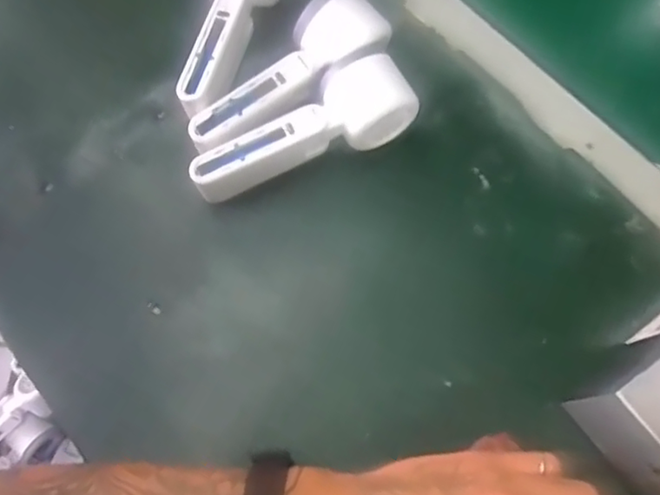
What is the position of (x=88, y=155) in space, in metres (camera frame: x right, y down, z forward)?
(-0.189, -0.072, 0.448)

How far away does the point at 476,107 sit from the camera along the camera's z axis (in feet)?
1.472

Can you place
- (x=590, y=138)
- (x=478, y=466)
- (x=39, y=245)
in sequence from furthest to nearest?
(x=590, y=138), (x=39, y=245), (x=478, y=466)

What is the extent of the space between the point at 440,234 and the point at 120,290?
23.8cm

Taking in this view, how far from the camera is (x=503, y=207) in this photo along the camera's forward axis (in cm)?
44.1

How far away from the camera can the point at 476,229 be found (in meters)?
0.440

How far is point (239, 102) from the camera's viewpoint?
1.337 ft

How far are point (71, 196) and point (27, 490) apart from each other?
0.214 metres

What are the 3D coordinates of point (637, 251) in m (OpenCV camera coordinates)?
(0.219, 0.003, 0.433)

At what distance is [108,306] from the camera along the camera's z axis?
0.409 m

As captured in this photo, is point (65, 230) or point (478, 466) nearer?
point (478, 466)

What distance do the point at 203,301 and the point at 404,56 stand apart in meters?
0.243

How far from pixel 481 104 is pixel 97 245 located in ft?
1.002

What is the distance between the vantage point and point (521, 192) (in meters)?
0.441

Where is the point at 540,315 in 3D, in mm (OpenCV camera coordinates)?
(150, 49, 429)

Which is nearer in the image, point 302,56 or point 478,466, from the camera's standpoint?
point 478,466

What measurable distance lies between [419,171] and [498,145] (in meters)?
0.062

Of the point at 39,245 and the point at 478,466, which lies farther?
the point at 39,245

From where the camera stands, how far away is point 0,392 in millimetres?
710

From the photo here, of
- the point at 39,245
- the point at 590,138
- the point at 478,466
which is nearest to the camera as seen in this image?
the point at 478,466

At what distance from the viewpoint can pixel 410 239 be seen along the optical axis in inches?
17.13

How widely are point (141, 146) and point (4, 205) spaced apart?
11.0cm

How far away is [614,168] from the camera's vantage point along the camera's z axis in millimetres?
450
